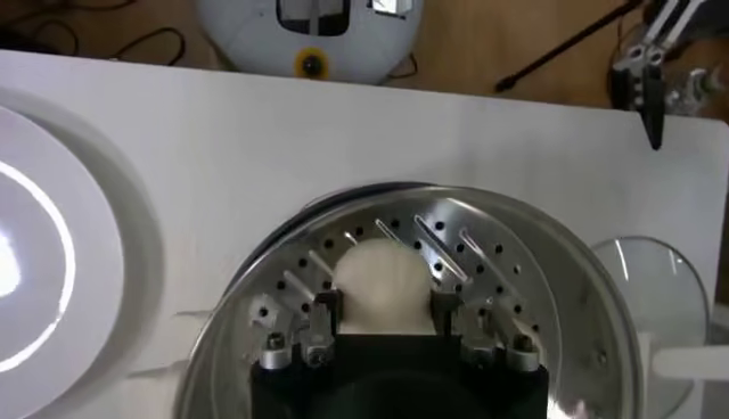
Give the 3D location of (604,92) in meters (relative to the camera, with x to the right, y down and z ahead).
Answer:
(0.863, -0.444, 1.373)

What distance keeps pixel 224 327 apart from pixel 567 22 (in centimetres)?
150.5

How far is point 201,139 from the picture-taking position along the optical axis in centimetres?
39.2

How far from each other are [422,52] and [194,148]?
0.99 m

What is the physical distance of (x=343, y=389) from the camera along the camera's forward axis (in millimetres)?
129

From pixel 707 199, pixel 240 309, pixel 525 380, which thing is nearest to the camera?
pixel 525 380

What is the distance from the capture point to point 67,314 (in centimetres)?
37.1

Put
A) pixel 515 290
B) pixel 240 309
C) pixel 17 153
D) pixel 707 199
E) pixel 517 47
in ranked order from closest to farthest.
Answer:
1. pixel 240 309
2. pixel 515 290
3. pixel 17 153
4. pixel 707 199
5. pixel 517 47

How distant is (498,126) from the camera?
0.46 metres

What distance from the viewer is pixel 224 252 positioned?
408 mm

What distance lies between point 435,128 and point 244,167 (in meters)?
0.22

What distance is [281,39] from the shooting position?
870 mm

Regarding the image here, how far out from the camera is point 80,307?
370 mm

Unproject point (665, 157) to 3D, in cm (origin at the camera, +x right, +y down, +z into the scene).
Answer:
(41.0, -7.8, 51.7)

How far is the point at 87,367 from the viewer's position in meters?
0.37

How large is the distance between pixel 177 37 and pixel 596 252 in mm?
1143

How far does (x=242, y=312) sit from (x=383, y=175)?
0.758 ft

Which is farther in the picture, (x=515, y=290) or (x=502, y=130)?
(x=502, y=130)

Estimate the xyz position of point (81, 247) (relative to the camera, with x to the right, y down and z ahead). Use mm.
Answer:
(-280, 33, 364)

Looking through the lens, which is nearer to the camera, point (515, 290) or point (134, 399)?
point (515, 290)

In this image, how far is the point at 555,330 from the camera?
0.31m

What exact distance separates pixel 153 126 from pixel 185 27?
851 mm

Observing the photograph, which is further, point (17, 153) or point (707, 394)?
point (707, 394)
